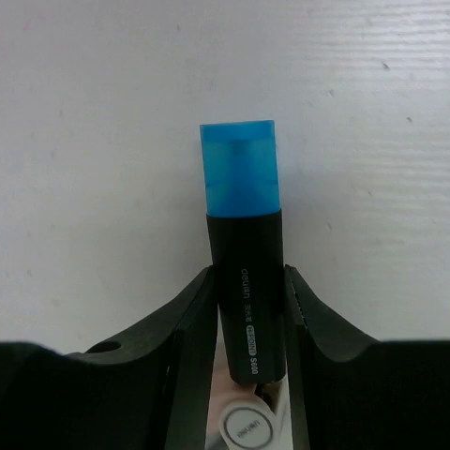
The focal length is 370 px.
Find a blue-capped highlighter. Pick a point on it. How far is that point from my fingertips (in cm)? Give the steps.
Where the fingertips would meet: pixel (252, 275), depth ≈ 14.9 cm
Blue-capped highlighter: pixel (239, 150), depth ≈ 12.2 cm
Ahead = object depth − fingertip depth = 12.2 − 14.9 = -2.7 cm
Right of the fingertips ≈ -0.3 cm
Down from the fingertips ≈ -4.4 cm
Distance = √(ahead² + right² + down²) = √((-2.7)² + (-0.3)² + (-4.4)²) = 5.2 cm
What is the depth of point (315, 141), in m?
0.143
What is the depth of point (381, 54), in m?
0.132
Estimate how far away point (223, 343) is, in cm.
15.9
